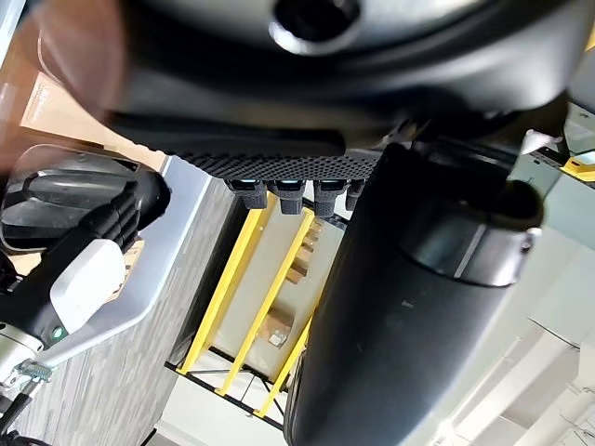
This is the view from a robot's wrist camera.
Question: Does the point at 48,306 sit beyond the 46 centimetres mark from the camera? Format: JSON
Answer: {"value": false}

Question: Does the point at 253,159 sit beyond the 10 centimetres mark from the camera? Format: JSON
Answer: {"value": false}

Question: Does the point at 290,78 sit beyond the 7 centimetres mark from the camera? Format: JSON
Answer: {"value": false}

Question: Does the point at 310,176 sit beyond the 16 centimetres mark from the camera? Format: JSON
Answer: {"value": false}

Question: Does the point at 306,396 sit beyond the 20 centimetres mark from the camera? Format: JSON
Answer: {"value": false}

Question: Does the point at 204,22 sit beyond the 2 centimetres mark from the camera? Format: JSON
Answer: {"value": true}

